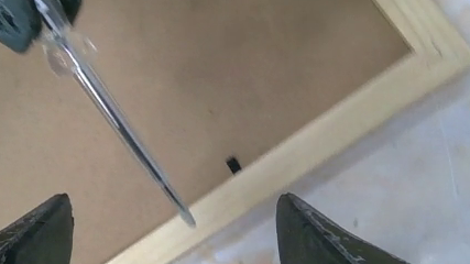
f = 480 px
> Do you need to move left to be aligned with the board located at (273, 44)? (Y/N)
N.
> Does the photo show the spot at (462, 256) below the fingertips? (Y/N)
Y.
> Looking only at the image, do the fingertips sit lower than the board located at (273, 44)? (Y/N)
Y.
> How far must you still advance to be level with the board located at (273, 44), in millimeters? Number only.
79
